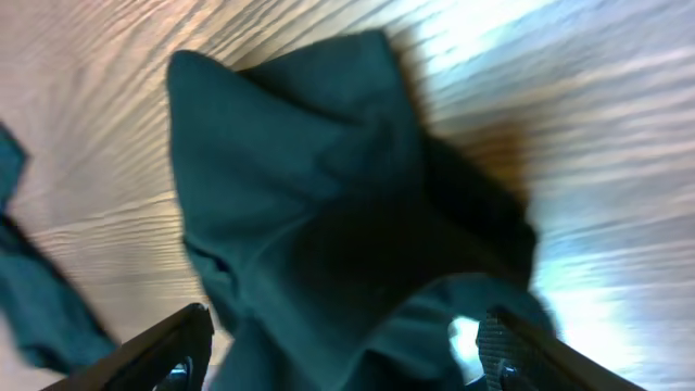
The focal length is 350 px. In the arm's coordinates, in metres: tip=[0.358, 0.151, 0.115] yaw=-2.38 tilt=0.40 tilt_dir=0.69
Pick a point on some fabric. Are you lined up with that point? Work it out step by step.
Fabric: at (370, 200)
Where the gripper would land: (426, 181)
Gap right in the image ≈ -0.026 m
Gap up in the image ≈ -0.008 m
Image right, in the arm's axes = (cos(yaw), sin(yaw)) = (cos(-2.38), sin(-2.38)) = (-0.724, -0.690)
Image up, in the arm's axes = (-sin(yaw), cos(yaw)) = (0.690, -0.724)
Move = gap right * image right + gap up * image up = -0.026 * (-0.724, -0.690) + (-0.008) * (0.690, -0.724) = (0.013, 0.024) m
Target = tip + move = (0.358, 0.151) + (0.013, 0.024) = (0.371, 0.175) m
Distance to move = sqrt(0.013^2 + 0.024^2) = 0.027 m
Lined up (within 0.02 m)? 0.027 >= 0.02, so no
